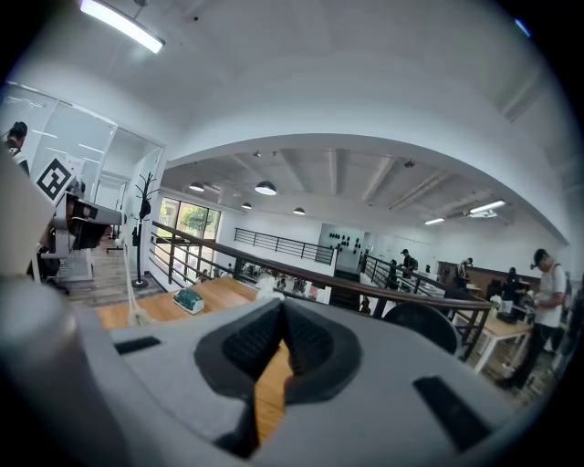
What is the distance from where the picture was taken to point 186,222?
5.611 meters

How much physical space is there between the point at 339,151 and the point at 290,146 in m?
2.686

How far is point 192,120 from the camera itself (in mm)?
1794

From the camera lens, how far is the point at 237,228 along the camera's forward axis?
7.730 metres

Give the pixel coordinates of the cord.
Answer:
(135, 315)

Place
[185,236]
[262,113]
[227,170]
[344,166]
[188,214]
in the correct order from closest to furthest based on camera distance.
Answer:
[262,113] < [185,236] < [344,166] < [227,170] < [188,214]

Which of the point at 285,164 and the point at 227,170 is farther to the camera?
the point at 227,170

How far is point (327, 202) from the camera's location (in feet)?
19.784

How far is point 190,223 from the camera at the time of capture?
5778 millimetres

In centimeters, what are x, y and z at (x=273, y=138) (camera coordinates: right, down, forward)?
(-11.3, -92.4, 116.7)

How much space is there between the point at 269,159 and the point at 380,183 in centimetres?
367.3

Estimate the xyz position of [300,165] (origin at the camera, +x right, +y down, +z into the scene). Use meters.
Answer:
(0.506, -2.227, 4.181)

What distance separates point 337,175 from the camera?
172.12 inches

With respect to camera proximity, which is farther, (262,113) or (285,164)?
(285,164)

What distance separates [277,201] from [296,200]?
0.944 meters

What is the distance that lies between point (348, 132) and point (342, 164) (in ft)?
10.745

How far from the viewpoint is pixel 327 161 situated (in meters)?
3.738

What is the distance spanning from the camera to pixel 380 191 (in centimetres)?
433.1
